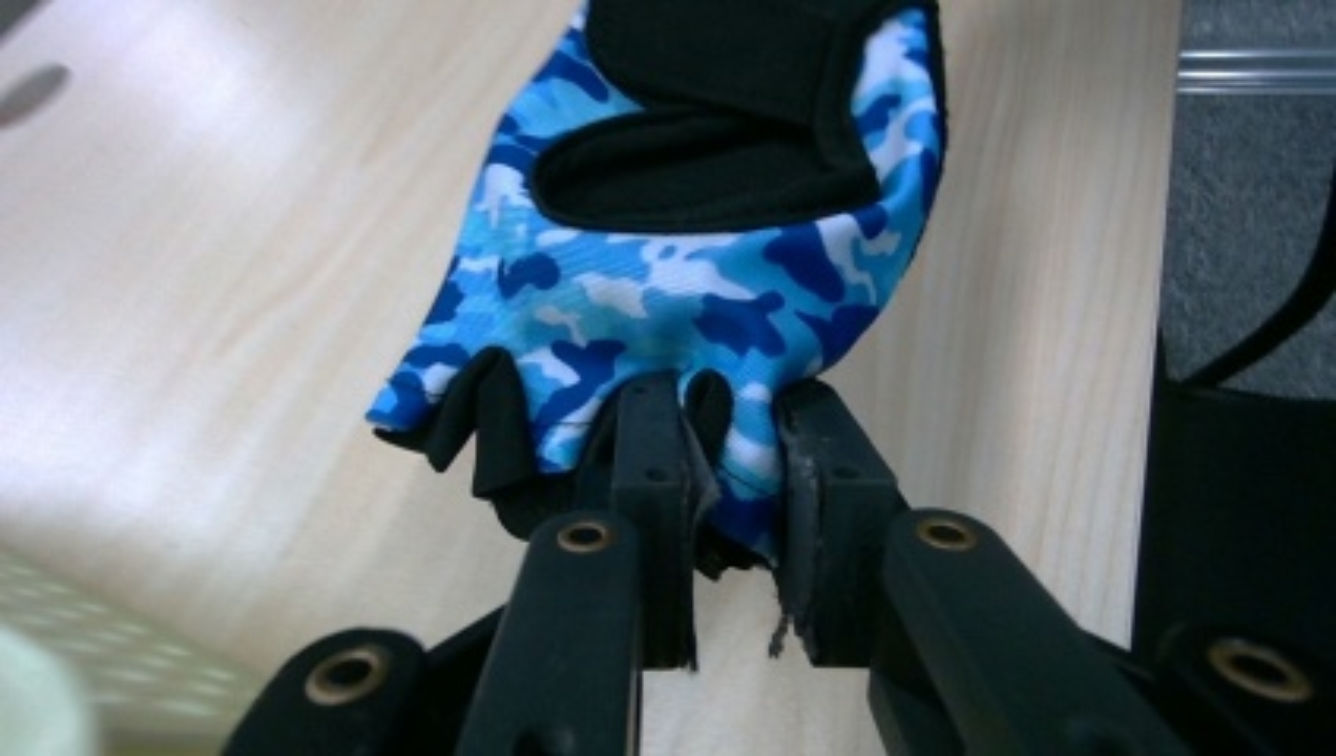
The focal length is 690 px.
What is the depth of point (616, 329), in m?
0.10
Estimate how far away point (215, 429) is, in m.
0.21
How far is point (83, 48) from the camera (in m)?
0.37
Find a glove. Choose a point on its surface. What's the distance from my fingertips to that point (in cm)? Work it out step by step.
Where the fingertips would meet: pixel (726, 423), depth ≈ 11.4 cm
Glove: pixel (707, 184), depth ≈ 9.8 cm
Forward = object depth − fingertip depth = 9.8 − 11.4 = -1.6 cm
Right of the fingertips ≈ -0.4 cm
Down from the fingertips ≈ -3.5 cm
Total distance = √(forward² + right² + down²) = √((-1.6)² + (-0.4)² + (-3.5)²) = 3.9 cm
